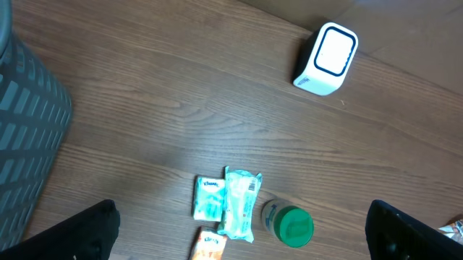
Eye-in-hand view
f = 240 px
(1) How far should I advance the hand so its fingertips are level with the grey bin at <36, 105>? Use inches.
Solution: 7.0 inches
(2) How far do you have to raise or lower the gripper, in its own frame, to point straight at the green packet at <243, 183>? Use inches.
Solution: down 8.4 inches
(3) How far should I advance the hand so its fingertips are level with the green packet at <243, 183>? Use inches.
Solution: 11.2 inches
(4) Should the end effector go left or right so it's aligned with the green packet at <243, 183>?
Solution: right
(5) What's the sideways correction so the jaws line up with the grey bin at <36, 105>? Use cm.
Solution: left 22.2 centimetres
